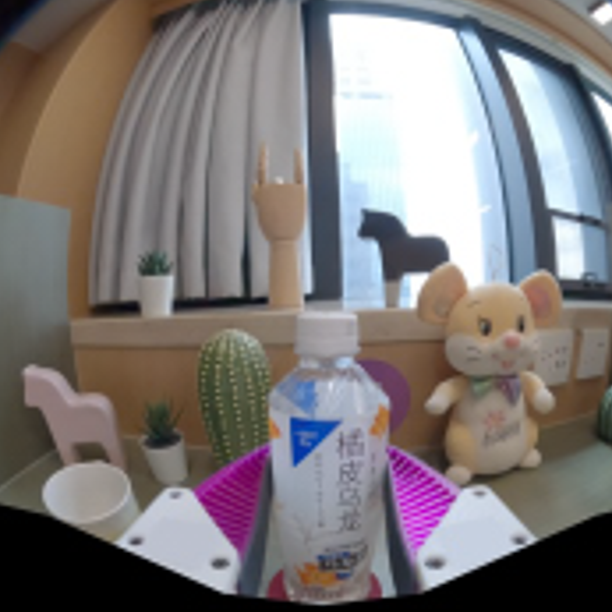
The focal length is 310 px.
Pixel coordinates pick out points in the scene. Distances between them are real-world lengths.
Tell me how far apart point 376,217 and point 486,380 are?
0.928 feet

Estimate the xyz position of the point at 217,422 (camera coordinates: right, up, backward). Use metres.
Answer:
(-0.100, -0.128, -0.316)

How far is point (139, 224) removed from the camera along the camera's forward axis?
2.085ft

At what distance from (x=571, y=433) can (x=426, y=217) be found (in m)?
0.843

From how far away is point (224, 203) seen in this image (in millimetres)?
682

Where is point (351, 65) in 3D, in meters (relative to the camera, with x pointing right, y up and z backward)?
(0.165, 0.972, -0.942)

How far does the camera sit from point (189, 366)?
408mm

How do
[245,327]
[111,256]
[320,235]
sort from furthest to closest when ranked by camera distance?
[320,235] → [111,256] → [245,327]

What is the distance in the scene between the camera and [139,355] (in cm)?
41.4

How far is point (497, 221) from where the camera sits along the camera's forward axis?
99.7 centimetres

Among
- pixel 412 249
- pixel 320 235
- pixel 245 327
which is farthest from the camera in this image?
pixel 320 235

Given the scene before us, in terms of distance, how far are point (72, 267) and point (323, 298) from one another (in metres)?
0.747

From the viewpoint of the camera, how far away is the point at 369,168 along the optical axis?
3.185 feet

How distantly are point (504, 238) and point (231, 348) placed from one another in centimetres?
112.2

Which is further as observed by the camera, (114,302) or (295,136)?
(295,136)

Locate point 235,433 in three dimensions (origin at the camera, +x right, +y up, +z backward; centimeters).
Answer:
(-8.0, -13.9, -31.5)

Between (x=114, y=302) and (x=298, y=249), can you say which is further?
(x=114, y=302)

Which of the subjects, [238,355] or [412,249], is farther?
[412,249]

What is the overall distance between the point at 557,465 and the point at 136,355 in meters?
0.623

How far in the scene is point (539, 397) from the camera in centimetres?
27.8

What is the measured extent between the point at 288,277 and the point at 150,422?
0.294 metres

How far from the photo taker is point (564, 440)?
30.8cm

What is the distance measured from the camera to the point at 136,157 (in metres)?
0.659
